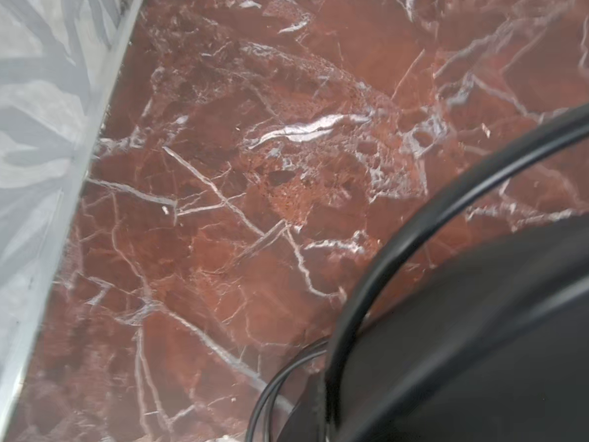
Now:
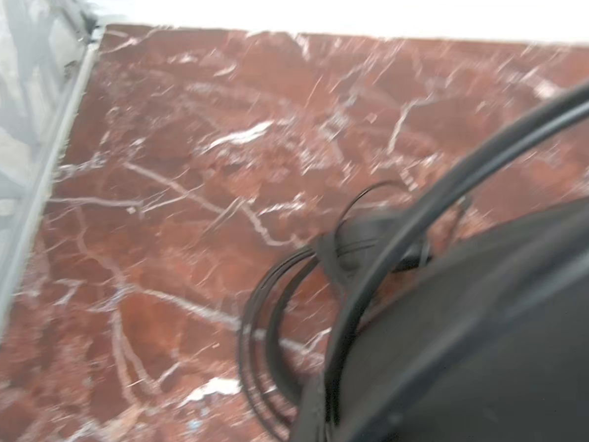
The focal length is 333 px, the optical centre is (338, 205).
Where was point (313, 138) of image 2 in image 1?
[394, 149]
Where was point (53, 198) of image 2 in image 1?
[91, 178]
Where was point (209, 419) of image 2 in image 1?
out of view
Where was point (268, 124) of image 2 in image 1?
[336, 119]
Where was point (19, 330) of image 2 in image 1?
[55, 322]
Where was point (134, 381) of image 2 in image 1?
[151, 410]
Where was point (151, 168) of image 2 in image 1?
[191, 159]
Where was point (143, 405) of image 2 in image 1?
[156, 438]
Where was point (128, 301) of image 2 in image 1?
[152, 320]
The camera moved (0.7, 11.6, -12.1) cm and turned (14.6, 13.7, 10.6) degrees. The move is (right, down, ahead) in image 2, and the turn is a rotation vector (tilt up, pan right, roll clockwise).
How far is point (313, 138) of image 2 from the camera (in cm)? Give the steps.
In image 1: (394, 149)
Lens distortion: small
With the camera's turn undone = (394, 149) rotated by (-14.6, -13.7, -10.6) degrees = (310, 233)
Parallax in y = 233 − 138 = 95 px
Pixels from centre = 233 − 205 = 28 px
Depth = (focal length × move down − pixels from centre × move ahead) / parallax = (333 × 11.6 − 28 × (-12.1)) / 95 = (3862.8 − (-338.8)) / 95 = 4201.6 / 95 = 44.2 cm
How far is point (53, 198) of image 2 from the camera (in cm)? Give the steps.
In image 1: (91, 178)
Lens distortion: small
With the camera's turn undone = (91, 178) rotated by (-14.6, -13.7, -10.6) degrees = (-67, 337)
Parallax in y = 337 − 198 = 139 px
Pixels from centre = 337 − 205 = 132 px
Depth = (focal length × move down − pixels from centre × move ahead) / parallax = (333 × 11.6 − 132 × (-12.1)) / 139 = (3862.8 − (-1597.2)) / 139 = 5460 / 139 = 39.3 cm
